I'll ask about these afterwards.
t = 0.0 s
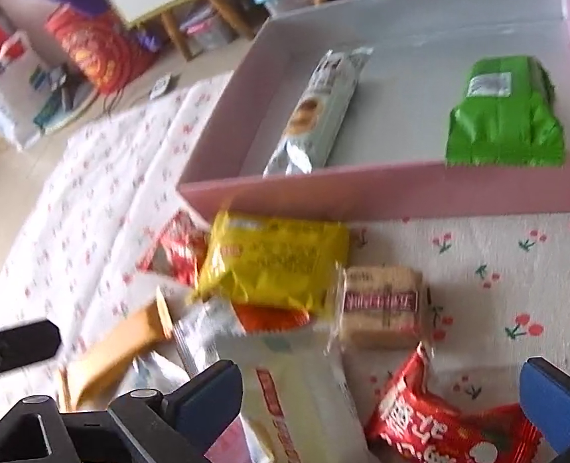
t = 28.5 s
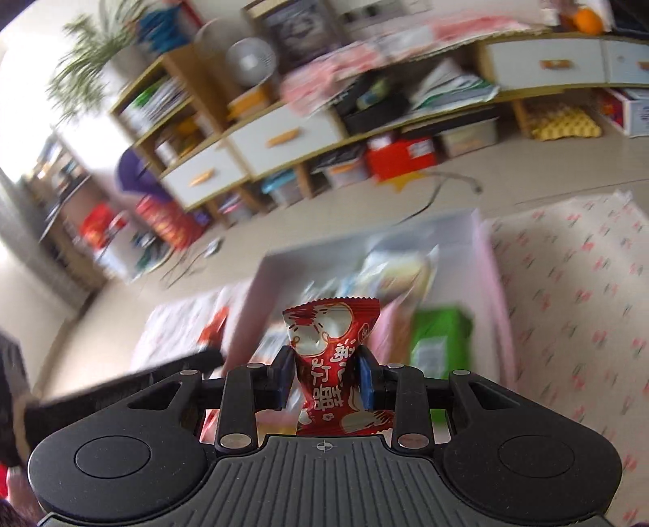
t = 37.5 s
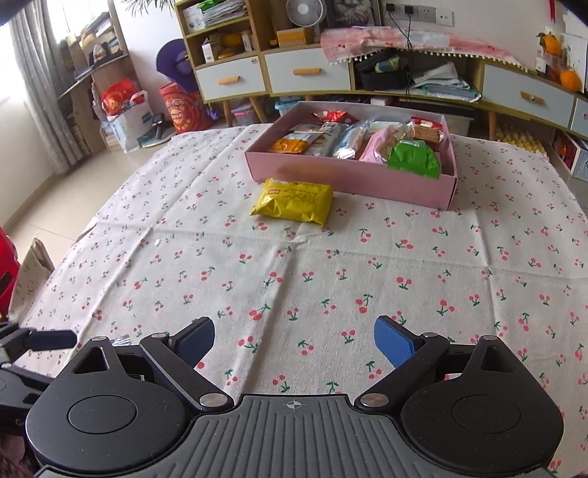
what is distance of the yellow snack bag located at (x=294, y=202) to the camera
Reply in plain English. 28.2cm, roughly.
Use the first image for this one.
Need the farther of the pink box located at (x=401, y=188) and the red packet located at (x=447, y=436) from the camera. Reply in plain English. Probably the pink box.
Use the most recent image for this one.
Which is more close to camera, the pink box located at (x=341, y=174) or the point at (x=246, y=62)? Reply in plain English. The pink box located at (x=341, y=174) is nearer.
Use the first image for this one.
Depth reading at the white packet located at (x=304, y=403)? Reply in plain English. Somewhere near 20.3cm.
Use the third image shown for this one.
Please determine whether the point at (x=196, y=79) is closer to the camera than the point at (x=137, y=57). Yes.
